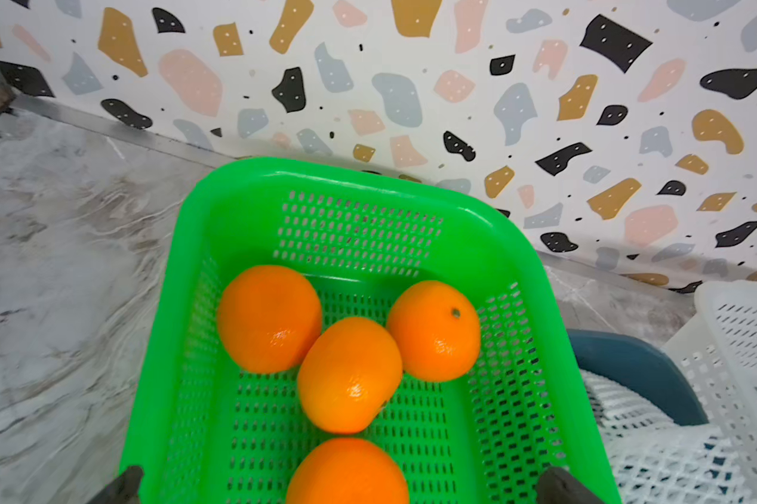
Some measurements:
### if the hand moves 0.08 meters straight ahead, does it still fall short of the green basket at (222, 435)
Yes

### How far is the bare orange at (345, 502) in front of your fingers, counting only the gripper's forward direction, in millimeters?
81 millimeters

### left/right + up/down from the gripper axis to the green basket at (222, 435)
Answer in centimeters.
7.8 centimeters left / 13.4 centimeters down

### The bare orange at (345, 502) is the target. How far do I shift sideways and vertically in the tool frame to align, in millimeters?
5 millimeters right / 123 millimeters down

